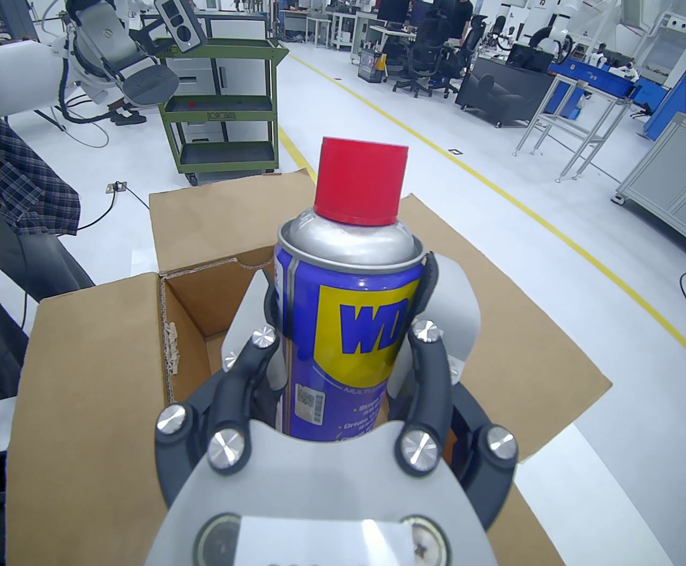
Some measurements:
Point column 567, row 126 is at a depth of 2.318 meters.
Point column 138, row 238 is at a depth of 1.347 meters.
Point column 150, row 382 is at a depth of 0.211 meters.
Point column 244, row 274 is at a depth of 0.341 meters.
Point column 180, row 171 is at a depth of 1.566 meters.
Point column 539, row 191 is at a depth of 2.129 meters.
